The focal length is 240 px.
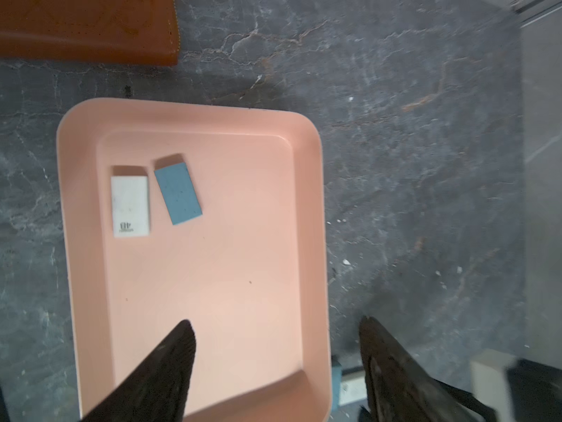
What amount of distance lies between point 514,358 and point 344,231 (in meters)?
0.153

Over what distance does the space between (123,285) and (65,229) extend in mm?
56

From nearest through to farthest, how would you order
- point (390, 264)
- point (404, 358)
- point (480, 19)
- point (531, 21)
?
point (404, 358)
point (390, 264)
point (480, 19)
point (531, 21)

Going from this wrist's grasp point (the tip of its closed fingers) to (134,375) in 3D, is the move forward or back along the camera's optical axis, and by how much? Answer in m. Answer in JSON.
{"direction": "back", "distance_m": 0.029}

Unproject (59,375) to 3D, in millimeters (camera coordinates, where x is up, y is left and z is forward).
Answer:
(-114, 165, 177)

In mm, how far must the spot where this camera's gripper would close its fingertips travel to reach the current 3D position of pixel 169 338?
41

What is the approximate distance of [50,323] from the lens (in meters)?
0.173

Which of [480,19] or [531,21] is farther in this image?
[531,21]

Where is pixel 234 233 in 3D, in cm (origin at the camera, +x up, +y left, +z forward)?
(-1.9, 4.3, 21.6)

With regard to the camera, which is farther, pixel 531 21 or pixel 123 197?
pixel 531 21

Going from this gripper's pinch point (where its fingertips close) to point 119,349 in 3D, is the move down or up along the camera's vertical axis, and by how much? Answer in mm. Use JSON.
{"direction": "down", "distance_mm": 54}

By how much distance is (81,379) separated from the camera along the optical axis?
0.536 ft

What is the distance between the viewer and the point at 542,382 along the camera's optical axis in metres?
0.146

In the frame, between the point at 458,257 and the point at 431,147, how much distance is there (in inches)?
6.22

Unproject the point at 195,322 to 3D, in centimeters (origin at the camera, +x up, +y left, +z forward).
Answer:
(-9.1, 7.5, 20.8)

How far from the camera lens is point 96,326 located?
0.588ft

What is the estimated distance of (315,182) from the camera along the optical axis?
213 millimetres

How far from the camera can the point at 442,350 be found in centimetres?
34.5

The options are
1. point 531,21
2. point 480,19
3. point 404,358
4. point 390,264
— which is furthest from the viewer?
point 531,21

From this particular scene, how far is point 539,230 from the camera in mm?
431

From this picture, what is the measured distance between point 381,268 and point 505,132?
325 millimetres

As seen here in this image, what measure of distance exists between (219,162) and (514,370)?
252 mm

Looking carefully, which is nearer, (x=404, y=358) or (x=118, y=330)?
(x=404, y=358)

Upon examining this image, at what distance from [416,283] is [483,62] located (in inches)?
13.17

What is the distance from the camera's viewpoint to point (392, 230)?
29.9cm

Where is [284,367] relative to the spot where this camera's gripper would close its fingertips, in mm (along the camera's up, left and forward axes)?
(-100, -4, 147)

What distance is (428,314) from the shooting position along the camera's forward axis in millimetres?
329
